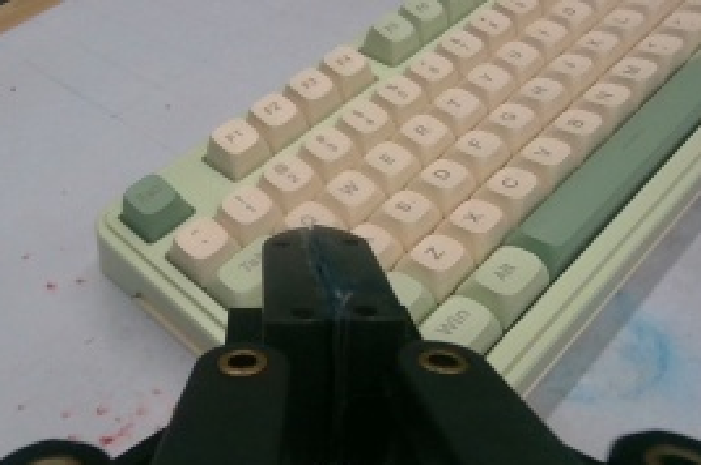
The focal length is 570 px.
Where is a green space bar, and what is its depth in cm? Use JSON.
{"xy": [566, 220], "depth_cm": 16.7}
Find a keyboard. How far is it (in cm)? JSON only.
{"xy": [506, 137], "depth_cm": 19.3}
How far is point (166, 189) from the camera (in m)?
0.188
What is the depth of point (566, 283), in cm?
16.2
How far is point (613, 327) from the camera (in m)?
0.175
